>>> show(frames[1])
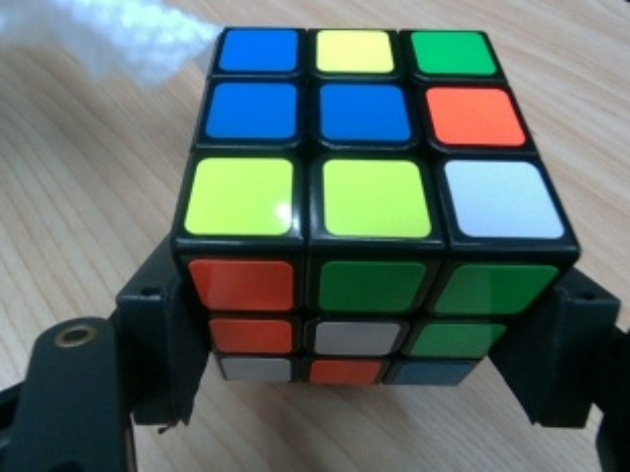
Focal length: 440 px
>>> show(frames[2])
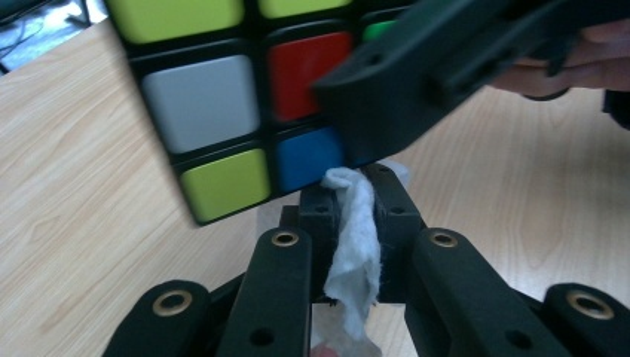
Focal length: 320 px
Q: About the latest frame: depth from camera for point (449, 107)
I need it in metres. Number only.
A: 0.055
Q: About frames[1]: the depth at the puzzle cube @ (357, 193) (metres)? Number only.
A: 0.057
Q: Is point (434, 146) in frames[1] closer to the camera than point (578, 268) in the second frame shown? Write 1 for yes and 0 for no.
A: 1
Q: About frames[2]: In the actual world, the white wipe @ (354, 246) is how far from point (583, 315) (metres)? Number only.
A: 0.049
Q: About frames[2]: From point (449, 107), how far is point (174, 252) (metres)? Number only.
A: 0.189
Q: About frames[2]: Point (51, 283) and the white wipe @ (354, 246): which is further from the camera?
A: point (51, 283)
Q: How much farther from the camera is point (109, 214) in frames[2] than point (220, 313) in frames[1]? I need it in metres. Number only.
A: 0.149
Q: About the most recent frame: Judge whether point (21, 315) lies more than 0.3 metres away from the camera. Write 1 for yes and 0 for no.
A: 0
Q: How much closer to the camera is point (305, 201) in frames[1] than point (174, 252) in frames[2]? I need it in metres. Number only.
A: 0.142
